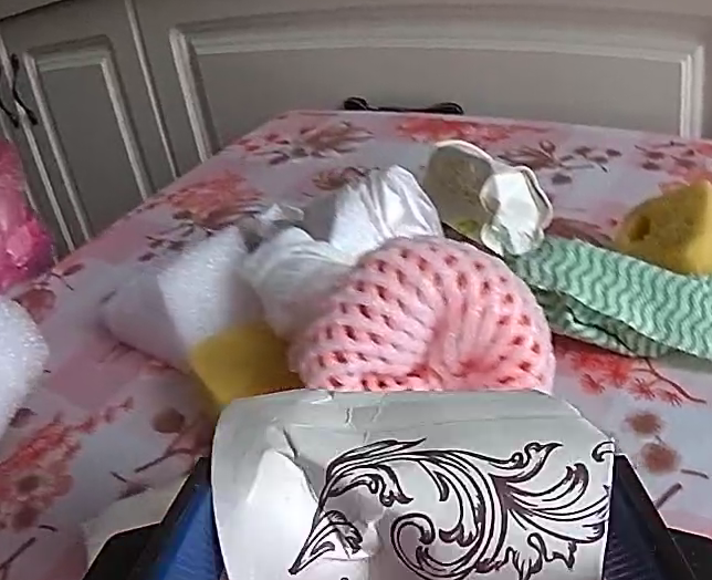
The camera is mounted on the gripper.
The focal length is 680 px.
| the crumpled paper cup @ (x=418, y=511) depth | 10 cm |
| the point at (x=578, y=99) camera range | 54 cm |
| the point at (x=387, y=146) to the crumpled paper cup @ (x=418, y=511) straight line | 47 cm |
